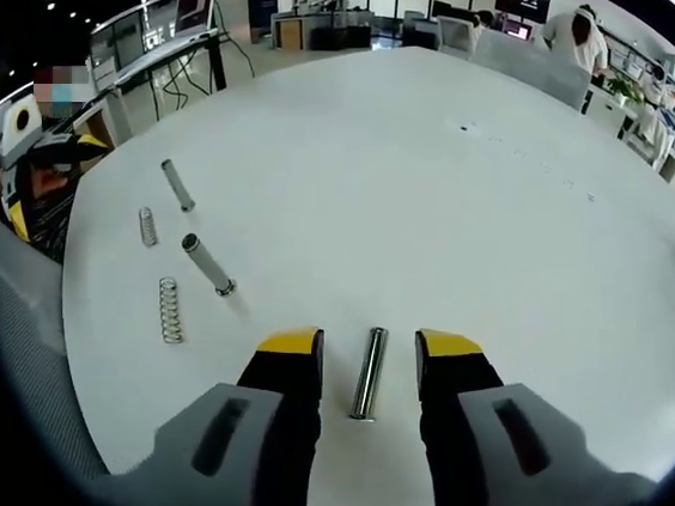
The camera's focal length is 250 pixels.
If I'm looking through this camera, how far away is the point at (x=273, y=50)? Tell me briefly.
Answer: Roughly 355.7 cm.
The point at (x=362, y=247) — depth? Tell me briefly.
Answer: It's about 20.7 cm away.
Please report the distance between the lens and the point at (x=452, y=306). Tell me briefly.
Answer: Around 16.9 cm.
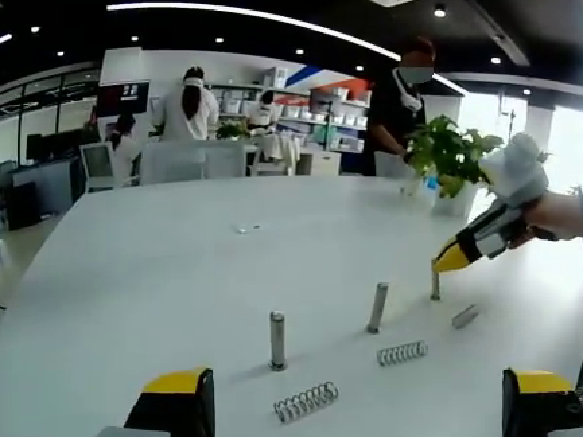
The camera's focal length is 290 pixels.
If I'm looking through this camera, how far away is the point at (x=326, y=141)? Tell me briefly.
Answer: Roughly 391.4 cm.
The point at (x=354, y=346) — depth? Tell me briefly.
Answer: It's about 26.0 cm away.
Please report the distance between the lens and the point at (x=163, y=229). Tell me briefly.
Answer: Around 56.1 cm.
